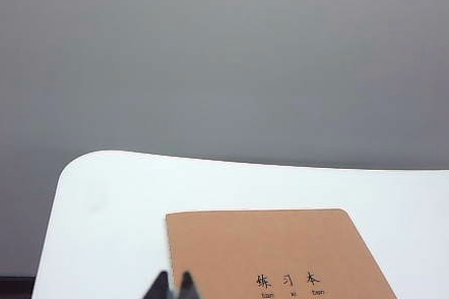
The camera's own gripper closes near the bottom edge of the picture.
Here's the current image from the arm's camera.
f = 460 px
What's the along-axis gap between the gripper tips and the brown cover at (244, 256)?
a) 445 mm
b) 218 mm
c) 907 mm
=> b
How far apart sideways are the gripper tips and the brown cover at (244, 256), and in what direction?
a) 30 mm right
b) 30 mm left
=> a
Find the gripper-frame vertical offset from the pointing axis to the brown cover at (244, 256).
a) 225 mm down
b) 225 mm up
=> a
